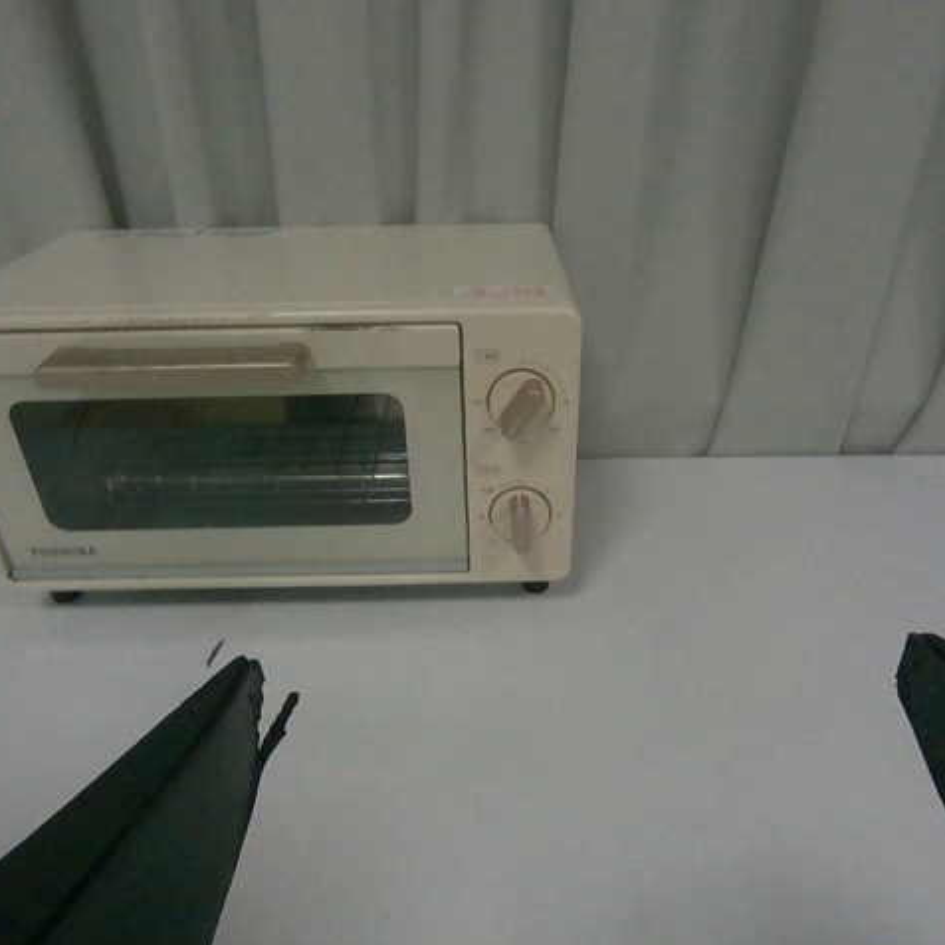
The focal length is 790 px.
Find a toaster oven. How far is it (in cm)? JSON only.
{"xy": [183, 341], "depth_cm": 38.4}
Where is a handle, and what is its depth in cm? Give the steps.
Position in the image: (74, 367)
Endpoints: (34, 371), (305, 366)
Size in the image = √((305 − 34)² + (371 − 366)²) = 271 px
Physical size ≈ 13.0 cm
Distance from the camera = focal length × physical size / size in the image = 790 × 13.0 / 271 = 37.9 cm
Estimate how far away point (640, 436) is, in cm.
61.7
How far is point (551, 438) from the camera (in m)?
0.423
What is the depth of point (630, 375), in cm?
57.9
